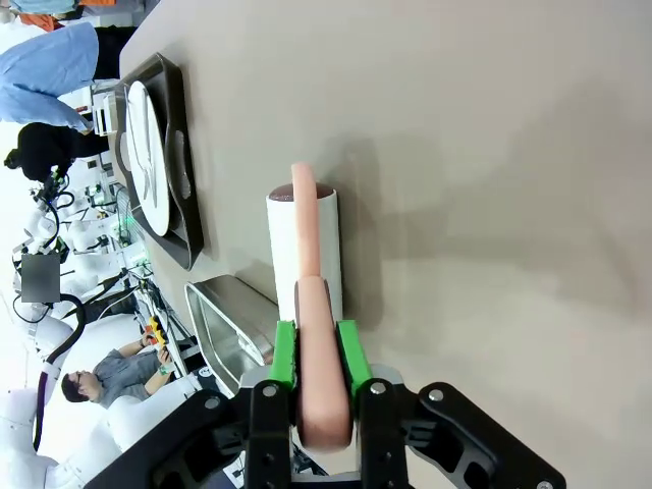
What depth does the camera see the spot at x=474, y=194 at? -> The camera sees the spot at x=474, y=194 at a depth of 16.2 centimetres.
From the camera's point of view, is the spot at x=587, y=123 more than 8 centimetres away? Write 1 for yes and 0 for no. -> 1
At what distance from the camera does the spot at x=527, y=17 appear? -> The distance from the camera to the spot at x=527, y=17 comes out to 11.2 centimetres.
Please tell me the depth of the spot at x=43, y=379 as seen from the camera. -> The z-distance from the camera to the spot at x=43, y=379 is 68.0 centimetres.
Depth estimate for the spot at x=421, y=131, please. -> Looking through the camera, the spot at x=421, y=131 is about 17.3 centimetres away.
